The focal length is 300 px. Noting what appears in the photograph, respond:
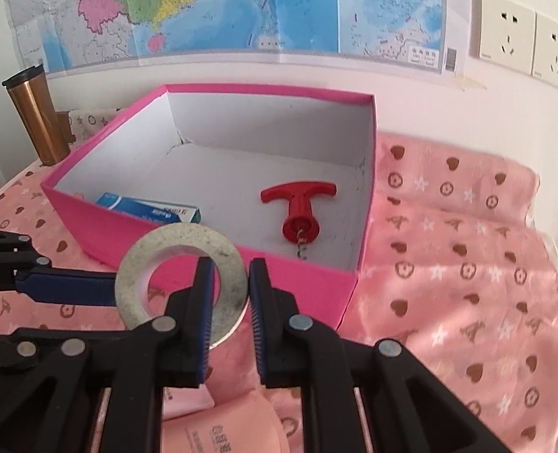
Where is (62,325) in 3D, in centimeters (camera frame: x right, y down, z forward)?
(-20.8, 10.8, 22.3)

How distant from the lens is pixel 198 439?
0.16 meters

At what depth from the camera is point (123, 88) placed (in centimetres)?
43.8

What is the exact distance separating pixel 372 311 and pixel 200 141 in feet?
1.12

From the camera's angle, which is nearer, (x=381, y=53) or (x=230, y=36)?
(x=381, y=53)

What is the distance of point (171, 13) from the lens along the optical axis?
12.66 inches

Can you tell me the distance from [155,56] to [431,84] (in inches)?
16.05

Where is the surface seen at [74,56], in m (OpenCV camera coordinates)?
(-0.403, -0.338, 0.412)

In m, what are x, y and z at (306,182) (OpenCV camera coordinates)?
(0.032, -0.051, 0.341)

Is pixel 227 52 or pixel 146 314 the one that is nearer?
pixel 146 314

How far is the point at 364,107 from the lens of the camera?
31.4 centimetres

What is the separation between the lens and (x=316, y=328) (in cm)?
8.1

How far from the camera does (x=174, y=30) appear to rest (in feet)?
1.12

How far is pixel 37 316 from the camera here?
0.22 m

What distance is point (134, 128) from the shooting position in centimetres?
33.6

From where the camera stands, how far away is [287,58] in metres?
0.33

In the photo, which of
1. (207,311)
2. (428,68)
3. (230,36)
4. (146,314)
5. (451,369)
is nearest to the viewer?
(207,311)

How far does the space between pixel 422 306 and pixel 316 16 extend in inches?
13.19

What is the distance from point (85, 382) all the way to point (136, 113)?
362 mm

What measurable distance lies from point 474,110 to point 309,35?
235mm

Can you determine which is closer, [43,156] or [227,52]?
[227,52]

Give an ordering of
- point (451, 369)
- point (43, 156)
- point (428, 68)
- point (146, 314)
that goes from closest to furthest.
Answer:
point (146, 314), point (451, 369), point (428, 68), point (43, 156)

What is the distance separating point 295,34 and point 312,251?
0.26 m
